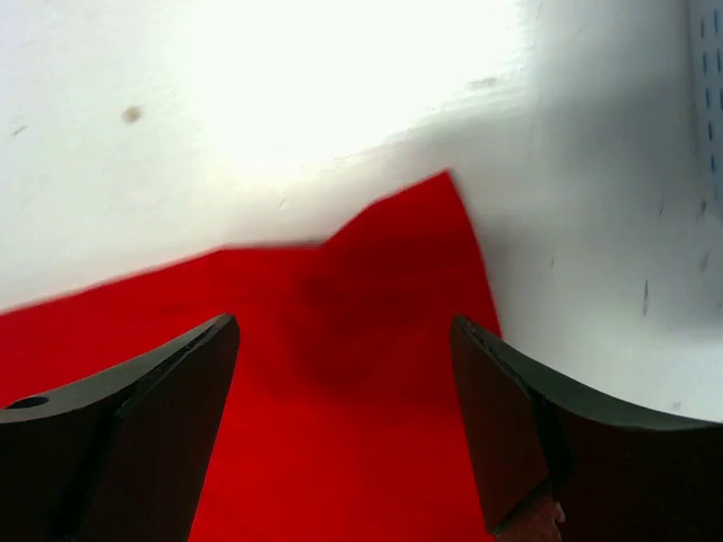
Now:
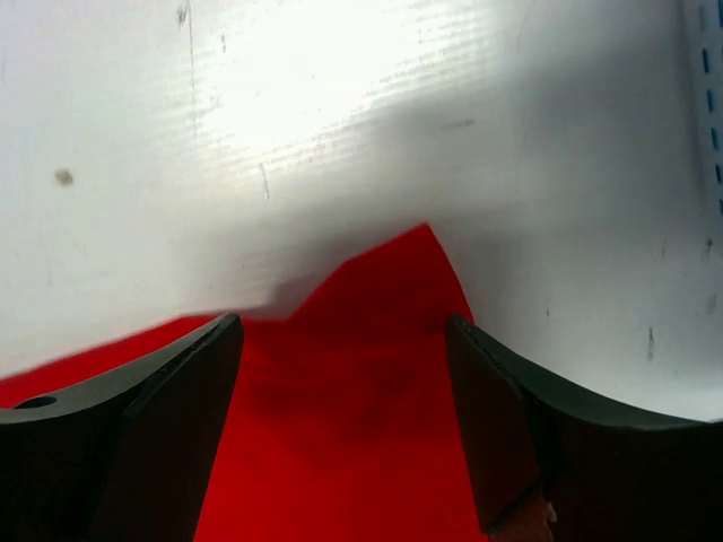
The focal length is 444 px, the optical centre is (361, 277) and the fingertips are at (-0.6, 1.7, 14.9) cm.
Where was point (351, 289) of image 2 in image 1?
[376, 228]
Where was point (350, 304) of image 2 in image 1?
[375, 242]
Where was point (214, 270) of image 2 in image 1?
[256, 206]
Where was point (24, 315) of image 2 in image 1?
[82, 240]
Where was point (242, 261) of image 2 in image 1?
[282, 198]
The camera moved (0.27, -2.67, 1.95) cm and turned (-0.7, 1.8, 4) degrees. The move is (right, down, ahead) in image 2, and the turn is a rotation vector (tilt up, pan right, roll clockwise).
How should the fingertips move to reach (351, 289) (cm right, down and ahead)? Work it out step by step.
Same point in image 1: (376, 228)
Lens distortion: small
With the camera's turn undone = (376, 228) rotated by (0.7, -1.8, -4) degrees = (358, 222)
Parallax in y = 222 - 289 = -67 px
Pixels from centre = 222 - 277 = -55 px
Depth = (focal length × move down - pixels from centre × move ahead) / parallax = (444 × (-2.67) - (-55) × 1.95) / (-67) = (-1185.48 - (-107.25)) / (-67) = -1078.23 / (-67) = 16.1 cm
Right of the camera = (x - centre x) × depth / focal length = (351 - 361) × 16.1 / 444 = -0.4 cm
Down from the camera = (y - centre y) × depth / focal length = (289 - 277) × 16.1 / 444 = 0.4 cm
Offset = (right, down, depth) - fingertips = (-0.4, 0.4, 16.1) - (-0.6, 1.7, 14.9) = (0.2, -1.3, 1.2) cm
Would the fingertips close on that exact spot? no
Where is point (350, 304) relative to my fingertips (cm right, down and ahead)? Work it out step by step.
Same point in image 1: (375, 242)
Lens distortion: small
With the camera's turn undone = (375, 242) rotated by (0.7, -1.8, -4) degrees = (358, 236)
Parallax in y = 236 - 304 = -68 px
Pixels from centre = 236 - 277 = -41 px
Depth = (focal length × move down - pixels from centre × move ahead) / parallax = (444 × (-2.67) - (-41) × 1.95) / (-68) = (-1185.48 - (-79.95)) / (-68) = -1105.53 / (-68) = 16.3 cm
Right of the camera = (x - centre x) × depth / focal length = (350 - 361) × 16.3 / 444 = -0.4 cm
Down from the camera = (y - centre y) × depth / focal length = (304 - 277) × 16.3 / 444 = 1.0 cm
Offset = (right, down, depth) - fingertips = (-0.4, 1.0, 16.3) - (-0.6, 1.7, 14.9) = (0.2, -0.7, 1.4) cm
Would the fingertips close on that exact spot? maybe
